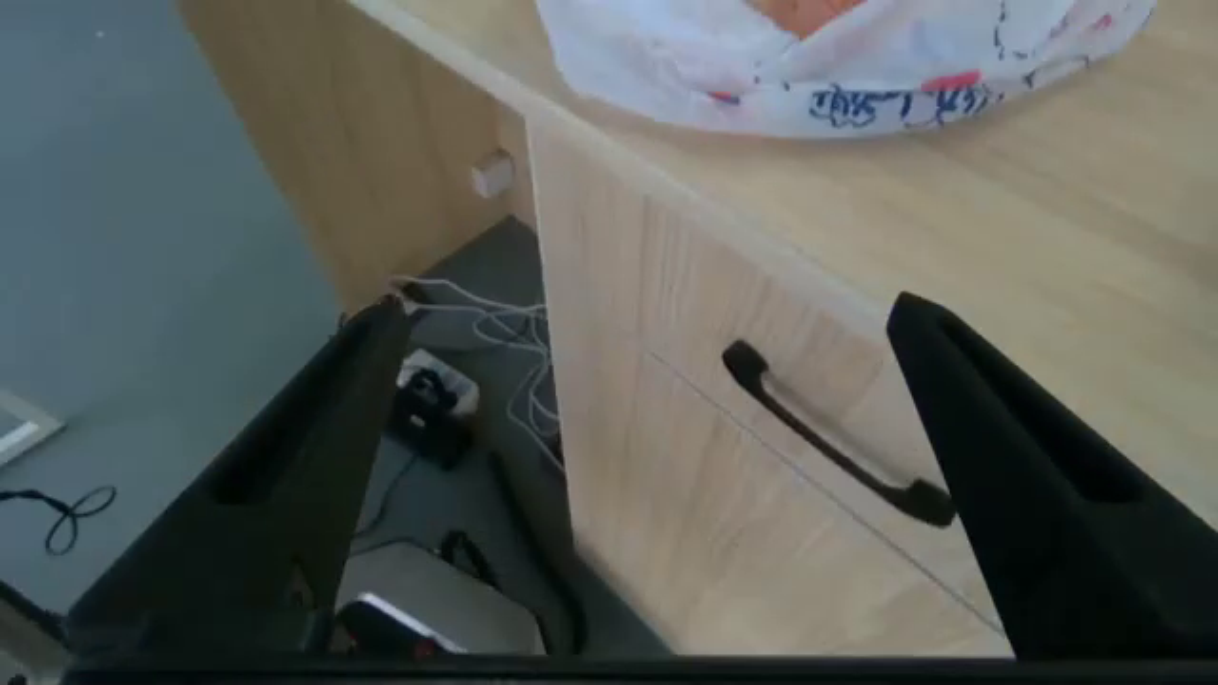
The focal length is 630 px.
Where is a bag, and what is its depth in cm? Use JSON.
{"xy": [910, 63], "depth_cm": 27.1}
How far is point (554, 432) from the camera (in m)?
1.281
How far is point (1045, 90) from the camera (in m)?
0.318
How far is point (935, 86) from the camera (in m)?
0.271
